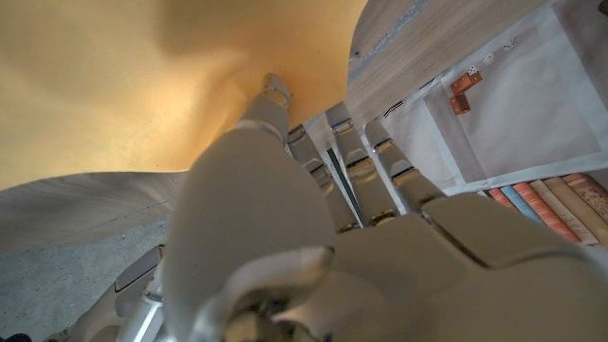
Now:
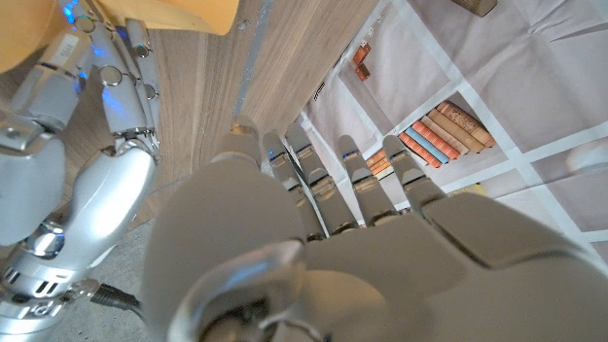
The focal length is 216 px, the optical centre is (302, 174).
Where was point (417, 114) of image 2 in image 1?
[528, 174]
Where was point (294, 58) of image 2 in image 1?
[386, 83]
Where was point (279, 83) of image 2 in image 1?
[358, 105]
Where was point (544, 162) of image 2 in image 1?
out of view
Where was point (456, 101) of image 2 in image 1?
[602, 180]
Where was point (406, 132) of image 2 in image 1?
[501, 189]
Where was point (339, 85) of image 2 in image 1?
[422, 110]
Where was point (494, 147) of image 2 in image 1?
out of view
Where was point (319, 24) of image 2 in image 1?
[433, 50]
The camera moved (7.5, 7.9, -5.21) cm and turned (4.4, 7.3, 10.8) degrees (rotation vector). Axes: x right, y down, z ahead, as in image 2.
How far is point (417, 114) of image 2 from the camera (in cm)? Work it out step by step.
Match in image 1: (528, 174)
Lens distortion: small
With the camera's turn undone = (528, 174) rotated by (-4.4, -7.3, -10.8) degrees = (474, 154)
Disparity in x = 474 - 417 = 57 px
Pixels from centre = 474 - 302 = 172 px
Depth = (focal length * move right - pixels from centre * move ahead) / disparity = (216 * 7.5 - 172 * (-5.21)) / 57 = (1620 - (-896.12)) / 57 = 2516.12 / 57 = 44.1 cm
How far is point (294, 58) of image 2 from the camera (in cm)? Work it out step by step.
Match in image 1: (386, 83)
Lens distortion: small, but non-square pixels can throw off triangulation
Depth ≈ 39.8 cm
